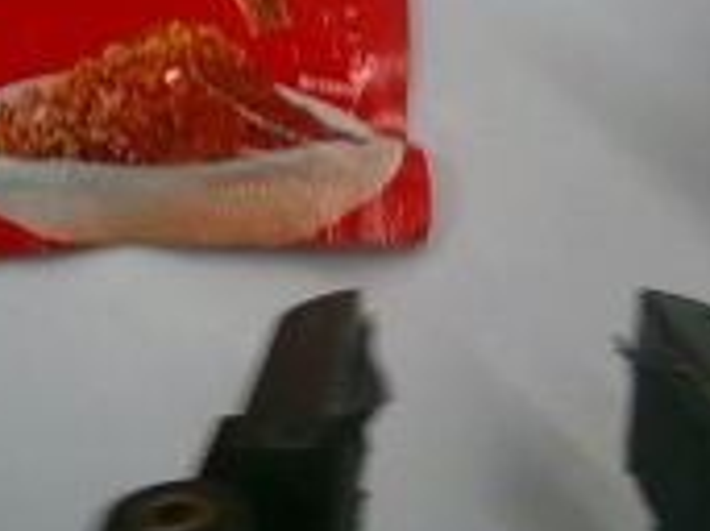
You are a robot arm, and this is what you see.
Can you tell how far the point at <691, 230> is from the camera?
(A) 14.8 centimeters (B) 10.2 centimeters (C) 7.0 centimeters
(A) 14.8 centimeters
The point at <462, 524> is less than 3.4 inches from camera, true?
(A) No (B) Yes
(A) No
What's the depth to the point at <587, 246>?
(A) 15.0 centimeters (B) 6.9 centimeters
(A) 15.0 centimeters
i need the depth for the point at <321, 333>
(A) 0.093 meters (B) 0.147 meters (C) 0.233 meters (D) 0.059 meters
(A) 0.093 meters
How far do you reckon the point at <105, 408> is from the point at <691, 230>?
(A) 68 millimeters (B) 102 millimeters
(B) 102 millimeters
